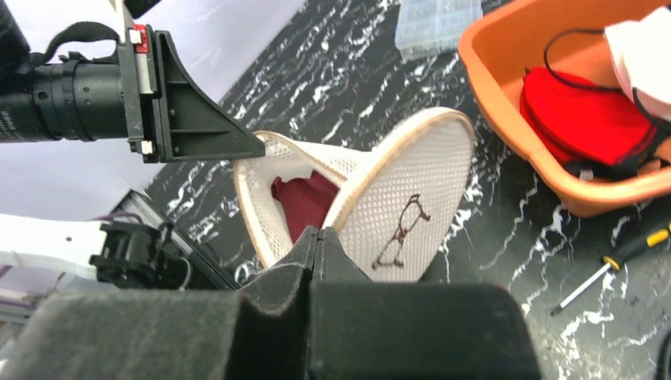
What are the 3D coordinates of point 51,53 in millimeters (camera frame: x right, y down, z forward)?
(-204, -100, 243)

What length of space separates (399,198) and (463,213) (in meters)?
0.256

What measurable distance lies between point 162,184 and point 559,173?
0.700 m

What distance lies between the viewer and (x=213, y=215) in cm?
60.6

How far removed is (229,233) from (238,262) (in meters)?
0.061

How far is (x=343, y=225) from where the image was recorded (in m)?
0.164

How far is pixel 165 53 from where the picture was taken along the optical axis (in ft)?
0.858

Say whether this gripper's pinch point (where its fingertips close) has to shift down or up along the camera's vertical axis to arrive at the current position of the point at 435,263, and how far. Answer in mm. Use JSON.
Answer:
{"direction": "down", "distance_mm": 65}

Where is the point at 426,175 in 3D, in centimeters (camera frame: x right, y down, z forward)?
(5.5, -1.1, 20.9)

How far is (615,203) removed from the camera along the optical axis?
26.9cm

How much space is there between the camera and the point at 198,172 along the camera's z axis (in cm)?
68.8

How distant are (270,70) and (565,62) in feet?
1.836

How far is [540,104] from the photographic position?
37.2 centimetres

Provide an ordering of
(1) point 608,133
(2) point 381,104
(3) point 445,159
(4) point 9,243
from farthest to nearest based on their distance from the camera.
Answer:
1. (2) point 381,104
2. (4) point 9,243
3. (1) point 608,133
4. (3) point 445,159

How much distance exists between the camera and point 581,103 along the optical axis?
39.0cm

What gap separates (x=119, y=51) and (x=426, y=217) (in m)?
0.243

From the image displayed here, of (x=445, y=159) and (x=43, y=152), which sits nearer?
(x=445, y=159)

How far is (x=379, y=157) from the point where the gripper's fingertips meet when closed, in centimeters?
5.0

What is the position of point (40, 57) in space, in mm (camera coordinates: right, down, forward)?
(-204, -94, 235)

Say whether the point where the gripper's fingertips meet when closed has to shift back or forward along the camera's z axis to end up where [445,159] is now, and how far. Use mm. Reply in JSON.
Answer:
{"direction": "forward", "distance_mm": 68}

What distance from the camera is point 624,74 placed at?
0.355 metres

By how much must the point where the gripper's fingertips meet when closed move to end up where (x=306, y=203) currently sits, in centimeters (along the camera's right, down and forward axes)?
(-1.9, -0.8, 16.3)

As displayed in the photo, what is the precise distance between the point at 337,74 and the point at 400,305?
67.1 cm

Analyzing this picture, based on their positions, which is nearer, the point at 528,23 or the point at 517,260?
the point at 517,260

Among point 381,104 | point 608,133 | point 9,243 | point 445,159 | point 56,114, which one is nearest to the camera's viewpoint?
point 445,159

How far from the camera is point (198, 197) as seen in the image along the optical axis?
0.649 meters

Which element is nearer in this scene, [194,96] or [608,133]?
[194,96]
